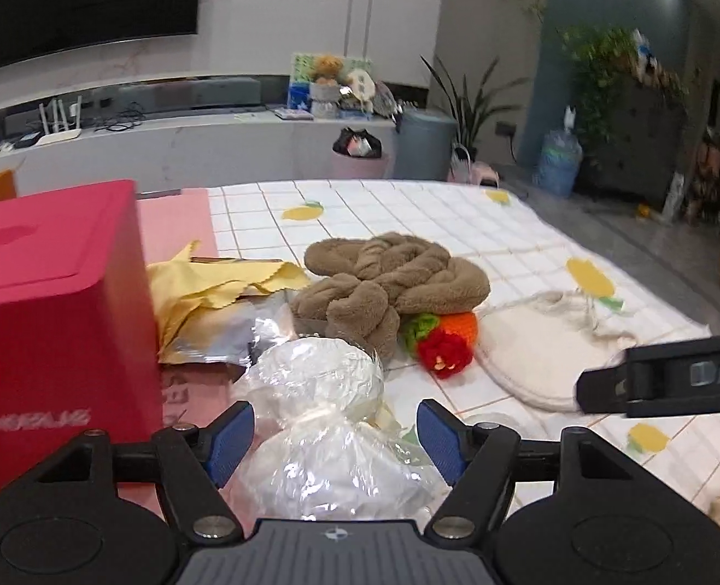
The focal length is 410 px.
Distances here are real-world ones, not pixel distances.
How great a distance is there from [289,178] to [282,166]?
2.40 inches

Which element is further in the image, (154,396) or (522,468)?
(154,396)

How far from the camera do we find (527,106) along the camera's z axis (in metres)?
2.165

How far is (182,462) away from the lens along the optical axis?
0.077 metres

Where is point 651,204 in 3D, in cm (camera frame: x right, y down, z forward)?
(241.9, -74.8, 270.5)

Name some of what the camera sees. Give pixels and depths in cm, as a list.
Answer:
- red box (28,318): 10.1 cm

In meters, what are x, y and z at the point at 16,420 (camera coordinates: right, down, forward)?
(-0.139, 0.051, 0.117)

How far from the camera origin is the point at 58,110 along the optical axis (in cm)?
122.8

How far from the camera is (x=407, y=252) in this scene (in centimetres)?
28.9

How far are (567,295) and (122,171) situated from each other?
1.552 metres

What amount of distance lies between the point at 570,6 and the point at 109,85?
8.498 ft

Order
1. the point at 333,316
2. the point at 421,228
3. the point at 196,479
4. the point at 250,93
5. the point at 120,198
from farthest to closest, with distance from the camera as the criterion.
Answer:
1. the point at 250,93
2. the point at 421,228
3. the point at 333,316
4. the point at 120,198
5. the point at 196,479

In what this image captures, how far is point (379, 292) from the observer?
9.80 inches

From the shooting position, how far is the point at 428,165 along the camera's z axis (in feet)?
5.293

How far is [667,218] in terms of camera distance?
263.3 centimetres

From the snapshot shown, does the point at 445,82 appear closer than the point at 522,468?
No

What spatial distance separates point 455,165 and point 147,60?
4.675 feet

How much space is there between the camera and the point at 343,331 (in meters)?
0.235
